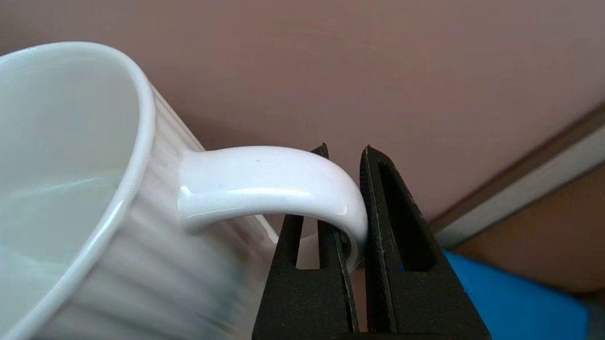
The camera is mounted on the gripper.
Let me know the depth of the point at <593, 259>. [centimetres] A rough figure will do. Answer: 48 centimetres
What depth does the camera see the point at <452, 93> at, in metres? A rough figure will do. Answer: 0.36 metres
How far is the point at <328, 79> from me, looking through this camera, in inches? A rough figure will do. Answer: 14 inches
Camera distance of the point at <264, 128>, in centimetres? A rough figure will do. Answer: 41 centimetres
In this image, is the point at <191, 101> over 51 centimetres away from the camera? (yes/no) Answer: no
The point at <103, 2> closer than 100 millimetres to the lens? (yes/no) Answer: no
